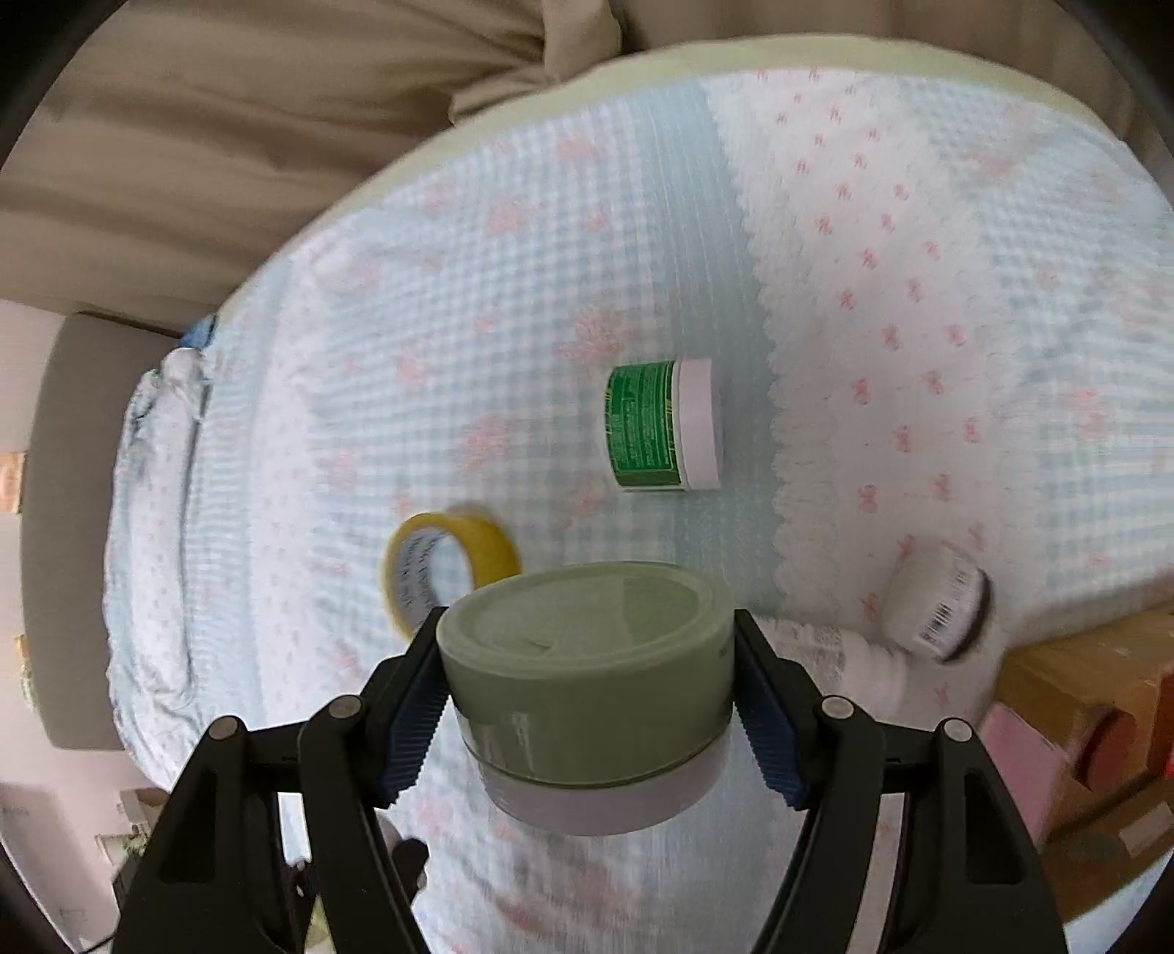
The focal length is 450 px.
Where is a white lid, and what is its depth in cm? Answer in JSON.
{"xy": [700, 423], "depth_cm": 19.8}
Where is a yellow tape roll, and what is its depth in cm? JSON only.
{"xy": [451, 569], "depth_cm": 31.9}
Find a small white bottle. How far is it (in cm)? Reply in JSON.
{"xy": [936, 613], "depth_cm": 15.5}
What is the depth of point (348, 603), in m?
0.364
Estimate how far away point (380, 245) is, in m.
0.404
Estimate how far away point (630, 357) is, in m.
0.278
